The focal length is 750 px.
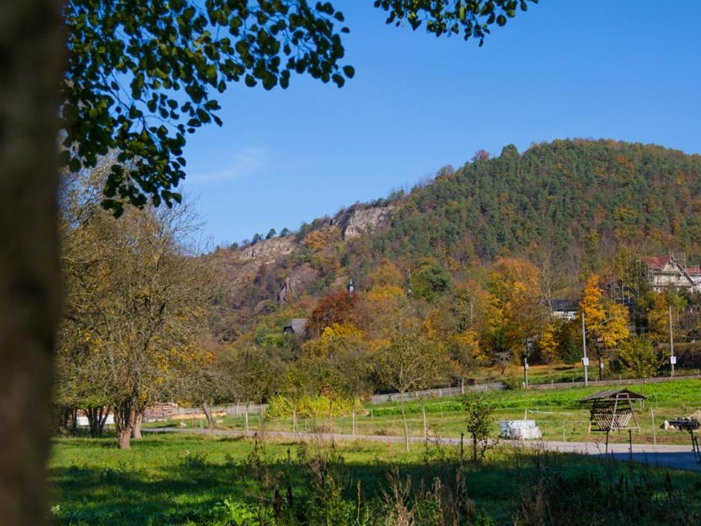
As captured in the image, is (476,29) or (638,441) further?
(638,441)

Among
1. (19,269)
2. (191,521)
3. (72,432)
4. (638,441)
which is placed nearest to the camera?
(19,269)

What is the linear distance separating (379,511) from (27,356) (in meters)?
6.21

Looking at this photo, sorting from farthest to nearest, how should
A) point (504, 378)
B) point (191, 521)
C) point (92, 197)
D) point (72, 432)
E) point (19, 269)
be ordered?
point (504, 378) → point (72, 432) → point (92, 197) → point (191, 521) → point (19, 269)

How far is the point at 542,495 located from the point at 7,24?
7.75m

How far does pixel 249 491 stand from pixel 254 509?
284 cm

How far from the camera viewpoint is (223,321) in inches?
1183

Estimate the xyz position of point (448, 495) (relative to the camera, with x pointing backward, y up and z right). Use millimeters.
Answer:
(-7501, -2330, 980)

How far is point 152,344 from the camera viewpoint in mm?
25836

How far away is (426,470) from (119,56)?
613 centimetres

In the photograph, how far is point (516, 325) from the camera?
6999cm

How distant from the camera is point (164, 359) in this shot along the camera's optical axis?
26.4m

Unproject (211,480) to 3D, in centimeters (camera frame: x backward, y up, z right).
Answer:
(-1354, -386, -245)

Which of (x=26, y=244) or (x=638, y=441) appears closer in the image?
(x=26, y=244)

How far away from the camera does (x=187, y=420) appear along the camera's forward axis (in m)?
65.6

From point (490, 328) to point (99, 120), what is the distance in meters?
68.9

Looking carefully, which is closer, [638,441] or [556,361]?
[638,441]

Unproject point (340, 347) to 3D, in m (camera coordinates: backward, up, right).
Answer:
(-59.58, -6.71, -0.72)

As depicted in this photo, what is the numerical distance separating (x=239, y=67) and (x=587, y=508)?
6.24 m

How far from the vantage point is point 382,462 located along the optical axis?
1707cm

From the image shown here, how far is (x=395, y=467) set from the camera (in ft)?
23.8

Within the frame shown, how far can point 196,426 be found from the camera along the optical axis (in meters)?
49.9

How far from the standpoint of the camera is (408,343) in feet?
114
